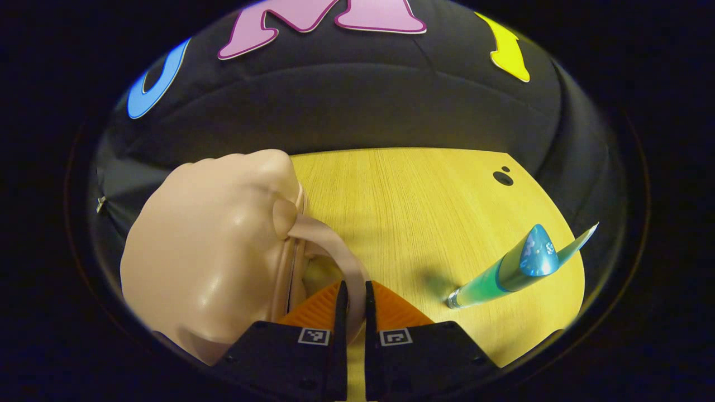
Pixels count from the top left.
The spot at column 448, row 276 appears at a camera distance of 20.0 centimeters.
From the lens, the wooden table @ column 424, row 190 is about 31.8 centimeters away.
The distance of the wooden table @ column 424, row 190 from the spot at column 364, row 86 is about 24.8 centimeters.
